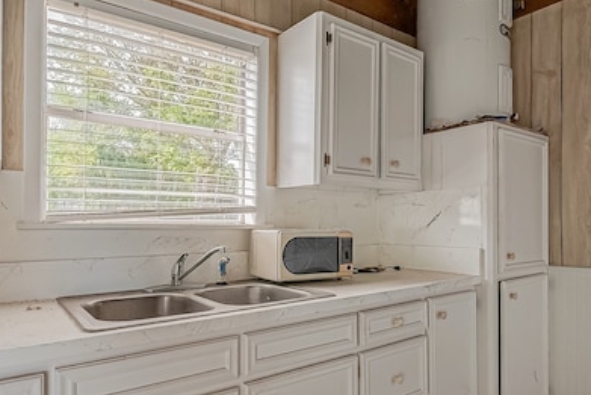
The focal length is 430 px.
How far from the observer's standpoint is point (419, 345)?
1.91 m

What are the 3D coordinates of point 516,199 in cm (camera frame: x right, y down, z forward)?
(118, 2, 237)

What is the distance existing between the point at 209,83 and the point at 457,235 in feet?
4.97

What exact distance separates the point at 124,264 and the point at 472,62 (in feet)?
7.05

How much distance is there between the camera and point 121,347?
1.09 m

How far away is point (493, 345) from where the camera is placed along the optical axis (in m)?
2.20

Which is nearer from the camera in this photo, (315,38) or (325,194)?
(315,38)

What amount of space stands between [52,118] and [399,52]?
69.4 inches

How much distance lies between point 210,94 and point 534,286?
2061mm

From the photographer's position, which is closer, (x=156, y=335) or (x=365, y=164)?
(x=156, y=335)

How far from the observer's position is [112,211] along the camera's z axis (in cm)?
177

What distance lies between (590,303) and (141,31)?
8.92 ft

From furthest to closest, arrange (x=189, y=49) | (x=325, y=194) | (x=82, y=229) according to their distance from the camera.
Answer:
(x=325, y=194)
(x=189, y=49)
(x=82, y=229)

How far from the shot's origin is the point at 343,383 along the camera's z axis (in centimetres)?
161

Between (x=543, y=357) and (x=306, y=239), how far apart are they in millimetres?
1657

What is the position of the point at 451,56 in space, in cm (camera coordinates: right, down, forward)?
(89, -80, 258)

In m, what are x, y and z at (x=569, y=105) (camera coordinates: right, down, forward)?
(1.56, -0.52, 2.58)

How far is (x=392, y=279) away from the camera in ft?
7.07

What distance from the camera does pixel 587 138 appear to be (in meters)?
2.51

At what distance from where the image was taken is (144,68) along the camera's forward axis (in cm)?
190

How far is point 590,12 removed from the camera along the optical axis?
2532mm

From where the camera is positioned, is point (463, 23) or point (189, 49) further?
point (463, 23)

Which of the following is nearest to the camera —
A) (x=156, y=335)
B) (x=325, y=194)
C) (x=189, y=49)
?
(x=156, y=335)
